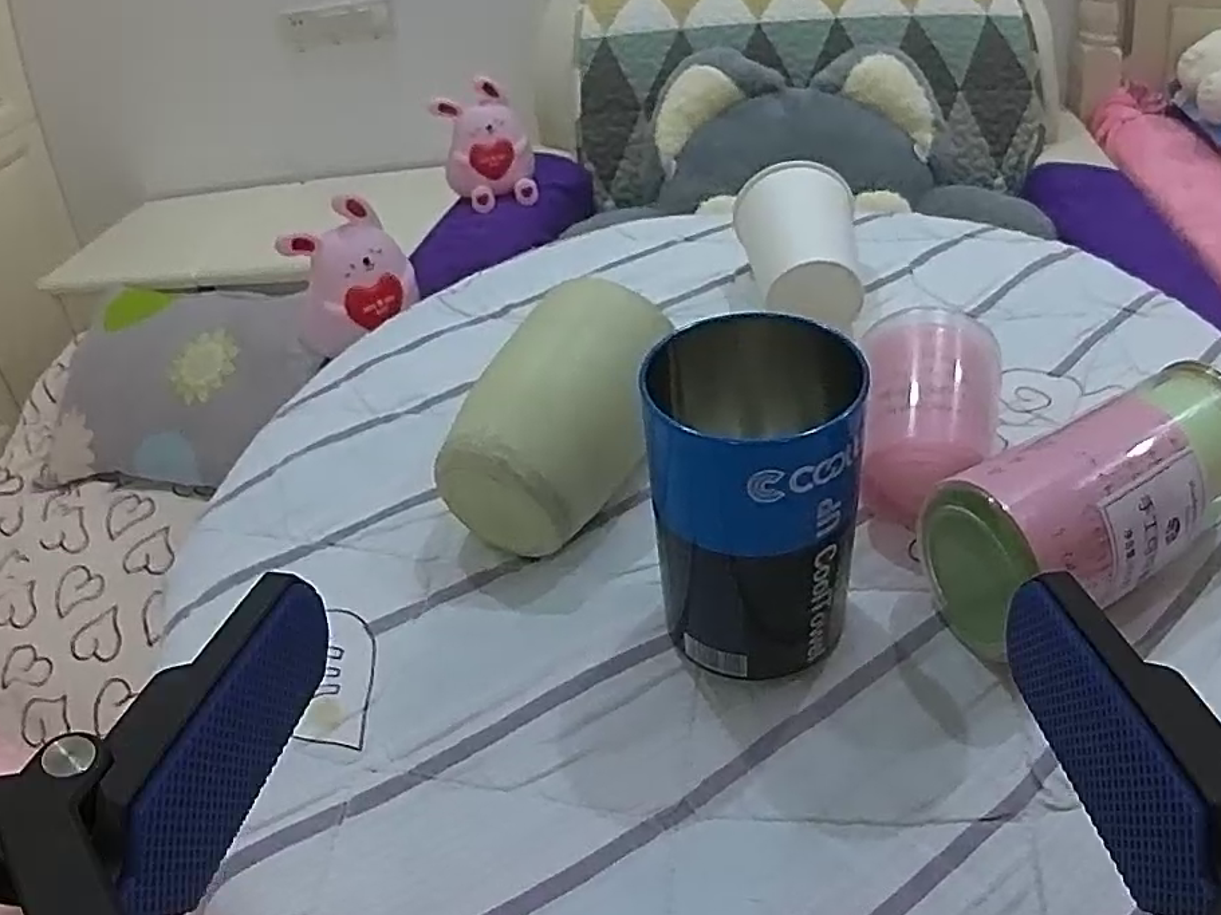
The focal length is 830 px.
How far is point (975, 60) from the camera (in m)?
1.018
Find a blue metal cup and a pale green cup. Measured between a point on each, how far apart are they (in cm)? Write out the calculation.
Blue metal cup: pixel (755, 493), depth: about 21.1 cm
Pale green cup: pixel (540, 433), depth: about 29.6 cm
Difference across the image: about 6.8 cm
Depth difference = 29.6 - 21.1 = 8.5 cm
Distance = sqrt(difference across the image^2 + depth difference^2) = sqrt(6.8^2 + 8.5^2) = 10.9 cm
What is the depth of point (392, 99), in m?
1.382
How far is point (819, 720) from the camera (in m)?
0.241
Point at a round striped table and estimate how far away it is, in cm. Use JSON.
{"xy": [627, 882], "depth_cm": 19.8}
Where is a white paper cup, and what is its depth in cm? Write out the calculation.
Position in the image: (798, 248)
Edges: (746, 257), (856, 244)
Span in the image = sqrt((856 - 746)^2 + (257 - 244)^2) = 111 px
Real span: about 5.9 cm
Depth = focal length * real span / span in the image = 830 * 5.9 / 111 = 44.1 cm
